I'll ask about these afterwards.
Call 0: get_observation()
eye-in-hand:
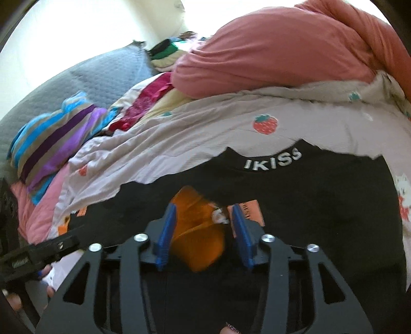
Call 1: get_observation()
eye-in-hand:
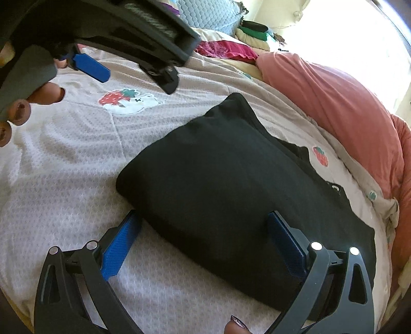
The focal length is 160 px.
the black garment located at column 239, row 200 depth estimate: 11 centimeters
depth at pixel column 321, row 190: 20 centimeters
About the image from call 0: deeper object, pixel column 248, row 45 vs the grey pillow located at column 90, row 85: The grey pillow located at column 90, row 85
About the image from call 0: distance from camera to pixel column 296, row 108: 30 centimeters
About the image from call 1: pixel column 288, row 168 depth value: 18 centimeters
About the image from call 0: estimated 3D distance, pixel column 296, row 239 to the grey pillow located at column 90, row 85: 131 centimeters
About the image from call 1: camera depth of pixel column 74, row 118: 14 centimeters
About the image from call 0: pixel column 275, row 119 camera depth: 31 centimeters
